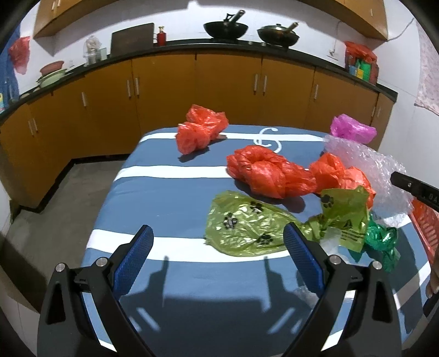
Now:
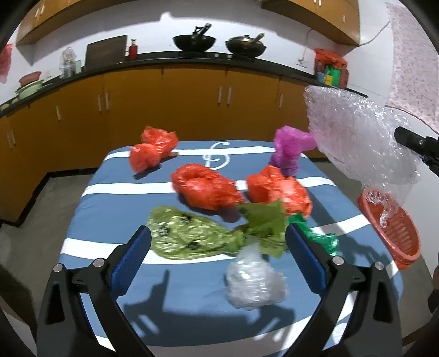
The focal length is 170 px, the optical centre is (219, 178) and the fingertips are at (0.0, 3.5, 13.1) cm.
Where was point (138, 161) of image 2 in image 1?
[186, 141]
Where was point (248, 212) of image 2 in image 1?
[333, 200]
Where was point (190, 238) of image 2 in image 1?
[261, 230]
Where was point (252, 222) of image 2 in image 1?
[333, 212]
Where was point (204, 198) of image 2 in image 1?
[272, 184]
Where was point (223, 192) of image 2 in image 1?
[296, 178]
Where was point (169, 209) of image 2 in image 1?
[236, 195]
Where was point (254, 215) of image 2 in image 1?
[338, 203]
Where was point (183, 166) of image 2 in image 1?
[245, 147]
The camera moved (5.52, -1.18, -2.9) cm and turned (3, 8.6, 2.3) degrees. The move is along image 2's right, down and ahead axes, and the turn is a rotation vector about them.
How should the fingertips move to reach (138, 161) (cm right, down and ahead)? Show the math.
In image 1: (186, 141)
Lens distortion: too large to triangulate
Depth by eye ≈ 28.1 cm
Right of the camera ≈ -14.7 cm
Down from the camera ≈ -3.1 cm
From the fingertips = (right, down, depth) - fingertips = (-14.7, -3.1, 28.1) - (0.0, 3.5, 13.1) = (-14.7, -6.6, 15.0) cm
Between the fingers? no
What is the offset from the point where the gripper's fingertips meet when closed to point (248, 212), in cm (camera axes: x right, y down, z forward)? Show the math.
In image 1: (333, 200)
Lens distortion: too large to triangulate
Depth by eye ≈ 17.3 cm
Right of the camera ≈ 3.1 cm
Down from the camera ≈ 3.5 cm
From the fingertips = (right, down, depth) - fingertips = (3.1, 3.5, 17.3) - (0.0, 3.5, 13.1) = (3.1, 0.0, 4.2) cm
Between the fingers? no
